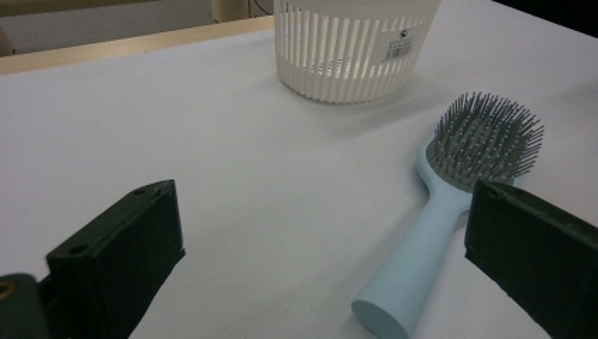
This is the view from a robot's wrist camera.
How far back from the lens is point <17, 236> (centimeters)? 18.1cm
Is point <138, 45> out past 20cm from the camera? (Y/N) Y
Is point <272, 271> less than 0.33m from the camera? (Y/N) Y
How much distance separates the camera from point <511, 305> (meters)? 0.177m
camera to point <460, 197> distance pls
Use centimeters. 20.9cm
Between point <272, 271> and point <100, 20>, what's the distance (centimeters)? 235.7cm
